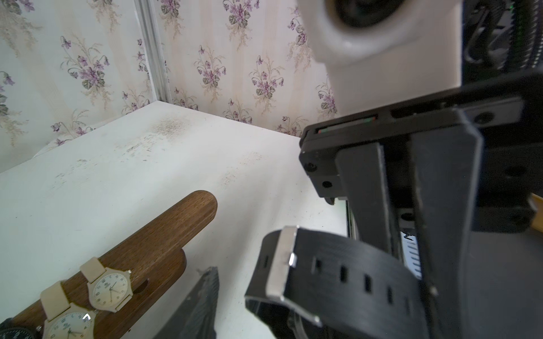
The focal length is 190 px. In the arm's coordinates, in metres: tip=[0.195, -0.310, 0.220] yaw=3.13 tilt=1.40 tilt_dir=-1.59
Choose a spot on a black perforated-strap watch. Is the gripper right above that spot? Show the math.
Black perforated-strap watch: pixel (323, 275)
Spot straight below the gripper: (268, 274)
Offset right in the picture ≈ 0.013 m
Offset up in the picture ≈ -0.018 m
Picture right, in the arm's axes = (cos(yaw), sin(yaw)) = (cos(3.13), sin(3.13)) = (-1.000, 0.012)
Picture up, in the arm's axes = (-sin(yaw), cos(yaw)) = (-0.012, -1.000)
Move = offset right × picture right + offset up × picture up = 0.013 × (-1.000, 0.012) + (-0.018) × (-0.012, -1.000) = (-0.013, 0.018) m
New position = tip + move = (0.195, -0.310) + (-0.013, 0.018) = (0.182, -0.292) m
Distance to move = √((-0.013)² + 0.018²) = 0.022 m
Lined up (within 0.02 m)? 0.022 ≥ 0.02, so no
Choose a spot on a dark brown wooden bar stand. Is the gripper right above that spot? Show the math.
Dark brown wooden bar stand: pixel (164, 234)
Spot straight below the gripper: (268, 274)
Offset right in the picture ≈ -0.123 m
Offset up in the picture ≈ 0.101 m
Picture right, in the arm's axes = (cos(yaw), sin(yaw)) = (cos(3.13), sin(3.13)) = (-1.000, 0.012)
Picture up, in the arm's axes = (-sin(yaw), cos(yaw)) = (-0.012, -1.000)
Move = offset right × picture right + offset up × picture up = -0.123 × (-1.000, 0.012) + 0.101 × (-0.012, -1.000) = (0.122, -0.102) m
New position = tip + move = (0.195, -0.310) + (0.122, -0.102) = (0.317, -0.412) m
Distance to move = √(0.122² + (-0.102)²) = 0.159 m
Lined up (within 0.02 m)? 0.159 ≥ 0.02, so no
